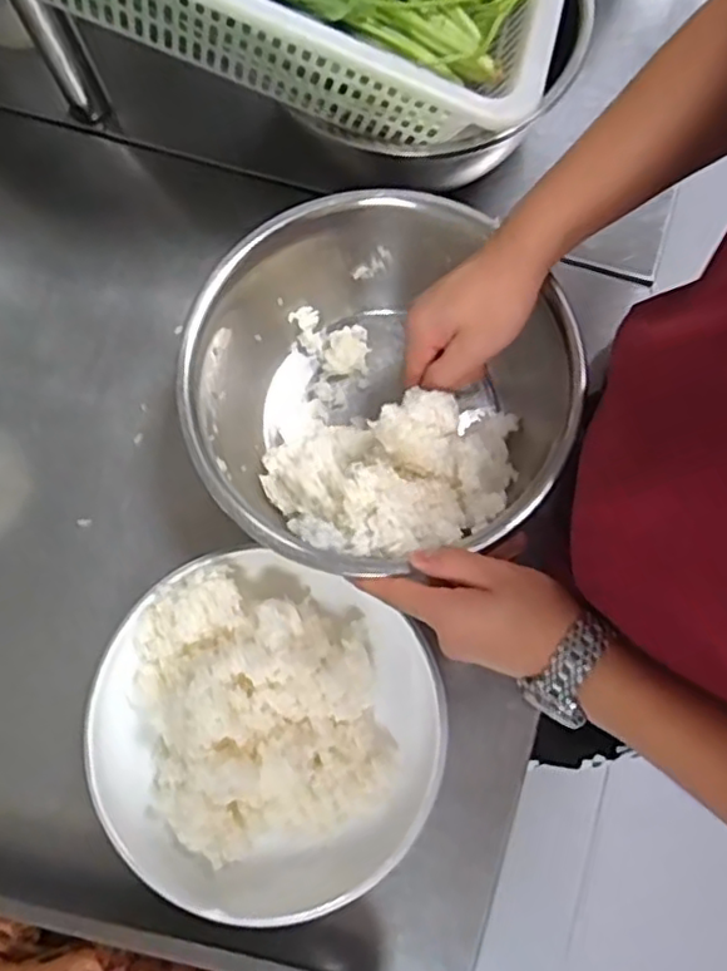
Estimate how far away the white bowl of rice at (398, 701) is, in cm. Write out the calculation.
Endpoints: (264, 548), (264, 927)
True size: about 26.2 cm
Size in the image = 927 - 548 = 379 px
Focal length: about 760 px
Distance from the camera = focal length * true size / size in the image = 760 * 26.2 / 379 = 52.5 cm
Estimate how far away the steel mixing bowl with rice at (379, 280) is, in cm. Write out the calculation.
Endpoints: (176, 383), (586, 383)
True size: about 30.3 cm
Size in the image = 586 - 176 = 410 px
Distance from the camera = focal length * true size / size in the image = 760 * 30.3 / 410 = 56.2 cm
